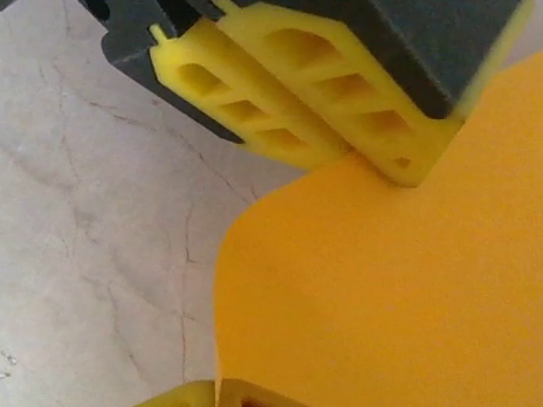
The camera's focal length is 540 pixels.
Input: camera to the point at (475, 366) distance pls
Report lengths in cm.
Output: 13.4 centimeters
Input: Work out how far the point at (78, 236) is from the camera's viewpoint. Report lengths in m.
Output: 0.143 meters
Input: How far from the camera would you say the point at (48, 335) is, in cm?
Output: 13.3 centimeters
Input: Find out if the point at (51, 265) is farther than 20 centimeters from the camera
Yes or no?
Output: no
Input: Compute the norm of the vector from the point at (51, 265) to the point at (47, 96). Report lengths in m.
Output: 0.053 meters
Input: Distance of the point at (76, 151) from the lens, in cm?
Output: 15.1 centimeters
